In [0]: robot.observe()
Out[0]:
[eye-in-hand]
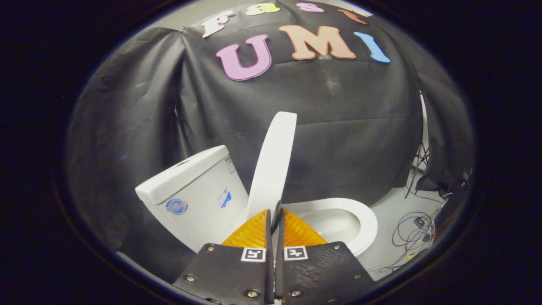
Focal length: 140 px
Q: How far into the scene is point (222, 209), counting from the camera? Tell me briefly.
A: Point (222, 209) sits 14.4 inches from the camera.
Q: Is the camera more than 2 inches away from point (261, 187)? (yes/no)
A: yes
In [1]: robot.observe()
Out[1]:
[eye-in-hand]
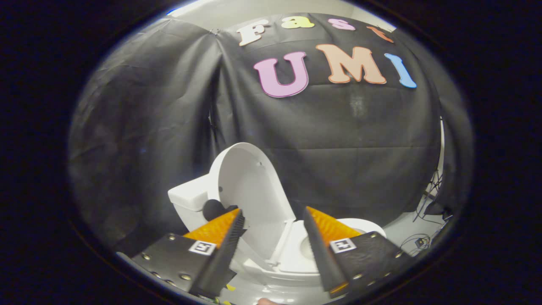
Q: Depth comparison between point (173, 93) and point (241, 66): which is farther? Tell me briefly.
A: Between point (173, 93) and point (241, 66), the one lying at greater depth is point (241, 66).
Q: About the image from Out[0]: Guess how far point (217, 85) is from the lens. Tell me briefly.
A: The distance between the lens and point (217, 85) is 26.3 inches.
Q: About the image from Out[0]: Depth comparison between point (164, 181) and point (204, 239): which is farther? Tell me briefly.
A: Of point (164, 181) and point (204, 239), the more remote from the camera is point (204, 239).
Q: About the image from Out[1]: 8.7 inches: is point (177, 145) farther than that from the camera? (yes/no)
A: yes
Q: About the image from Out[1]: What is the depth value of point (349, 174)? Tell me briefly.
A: The range from the camera to point (349, 174) is 26.6 inches.
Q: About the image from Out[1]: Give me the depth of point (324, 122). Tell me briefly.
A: Along the camera's viewing axis, point (324, 122) is 26.6 inches out.
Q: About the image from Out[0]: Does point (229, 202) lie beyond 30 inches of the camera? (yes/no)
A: no
